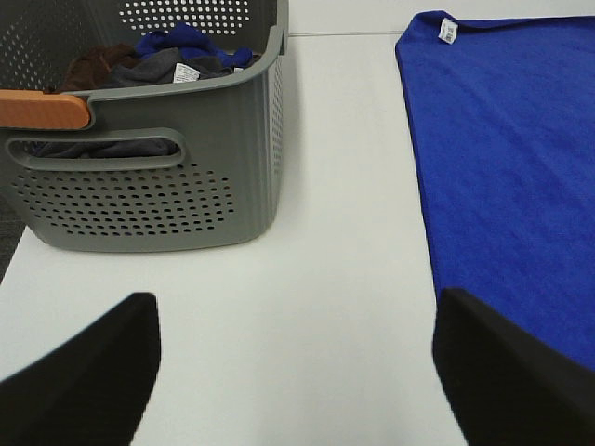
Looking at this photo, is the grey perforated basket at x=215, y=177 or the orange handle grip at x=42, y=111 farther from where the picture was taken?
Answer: the grey perforated basket
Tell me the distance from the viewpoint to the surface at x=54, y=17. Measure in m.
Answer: 0.514m
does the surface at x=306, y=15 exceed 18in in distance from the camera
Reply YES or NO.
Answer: YES
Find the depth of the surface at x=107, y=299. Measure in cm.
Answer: 40.2cm
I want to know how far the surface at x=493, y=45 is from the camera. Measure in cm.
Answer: 66.8cm
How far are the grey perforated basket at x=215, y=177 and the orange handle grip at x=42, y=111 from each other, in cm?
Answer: 12.4cm
